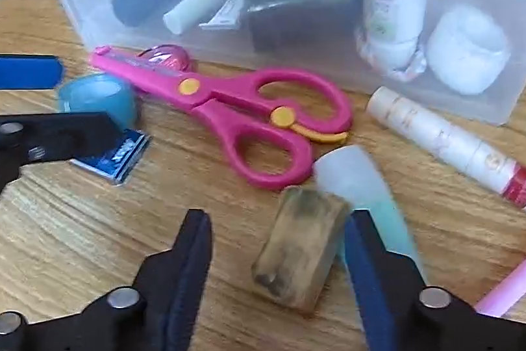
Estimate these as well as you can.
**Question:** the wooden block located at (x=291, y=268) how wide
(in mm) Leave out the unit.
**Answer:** 22

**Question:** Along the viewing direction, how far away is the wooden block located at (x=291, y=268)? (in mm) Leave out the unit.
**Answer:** 121

